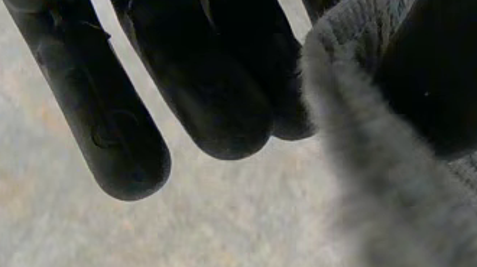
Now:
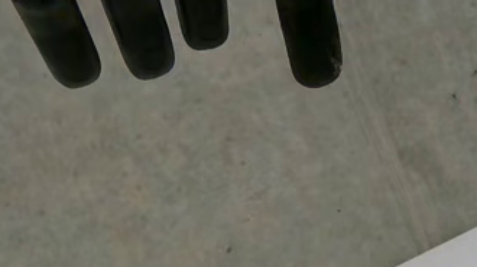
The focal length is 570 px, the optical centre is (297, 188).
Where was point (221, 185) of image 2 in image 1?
[293, 219]
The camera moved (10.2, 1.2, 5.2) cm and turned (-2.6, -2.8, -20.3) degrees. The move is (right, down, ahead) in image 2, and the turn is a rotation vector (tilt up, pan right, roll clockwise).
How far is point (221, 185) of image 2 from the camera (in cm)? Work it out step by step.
In image 1: (293, 219)
Lens distortion: small
Corrected for the turn = (293, 219) rotated by (2.6, 2.8, 20.3) degrees = (314, 195)
Disparity in x = 314 - 221 = 93 px
Pixels from centre = 314 - 297 = 17 px
Depth = (focal length * move right - pixels from centre * move ahead) / disparity = (570 * 10.2 - 17 * 5.2) / 93 = (5814 - 88.4) / 93 = 5725.6 / 93 = 61.6 cm
